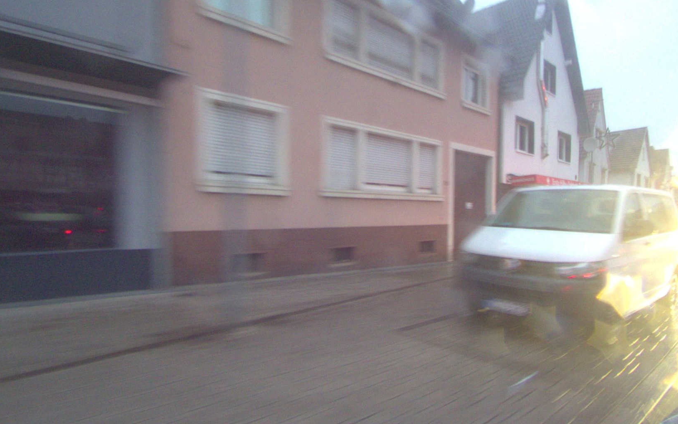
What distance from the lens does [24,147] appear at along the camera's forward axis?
31.9 feet

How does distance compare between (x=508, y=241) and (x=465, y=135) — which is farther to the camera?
(x=465, y=135)

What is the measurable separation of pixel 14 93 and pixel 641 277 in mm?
8570

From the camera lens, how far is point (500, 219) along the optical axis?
18.9 ft

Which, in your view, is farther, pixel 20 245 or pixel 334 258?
pixel 334 258

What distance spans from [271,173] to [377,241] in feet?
11.2

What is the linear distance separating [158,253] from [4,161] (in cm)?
551

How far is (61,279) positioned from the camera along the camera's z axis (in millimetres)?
5895

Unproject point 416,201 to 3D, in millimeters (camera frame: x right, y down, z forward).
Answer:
(2181, -272, 11619)

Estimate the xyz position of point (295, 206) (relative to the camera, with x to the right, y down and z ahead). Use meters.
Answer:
(-0.92, -0.10, 8.77)

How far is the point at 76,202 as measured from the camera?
6049 millimetres

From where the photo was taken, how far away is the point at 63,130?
10083 millimetres

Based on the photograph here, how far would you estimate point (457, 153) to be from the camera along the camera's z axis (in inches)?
533

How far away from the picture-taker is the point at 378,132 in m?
10.7

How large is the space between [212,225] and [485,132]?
34.2 feet

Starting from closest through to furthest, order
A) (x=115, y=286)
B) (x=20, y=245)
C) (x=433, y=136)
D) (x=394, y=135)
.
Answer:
(x=20, y=245) → (x=115, y=286) → (x=394, y=135) → (x=433, y=136)

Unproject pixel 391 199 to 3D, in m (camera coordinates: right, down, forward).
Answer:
(1.38, -0.31, 10.87)

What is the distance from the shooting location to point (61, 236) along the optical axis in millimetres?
5958

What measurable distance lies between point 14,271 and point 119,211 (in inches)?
59.4

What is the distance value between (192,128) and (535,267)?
5.82 meters

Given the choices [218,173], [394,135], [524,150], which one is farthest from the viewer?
[524,150]

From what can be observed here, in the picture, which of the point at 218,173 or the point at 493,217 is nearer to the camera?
the point at 493,217

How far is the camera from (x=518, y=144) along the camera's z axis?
53.5ft
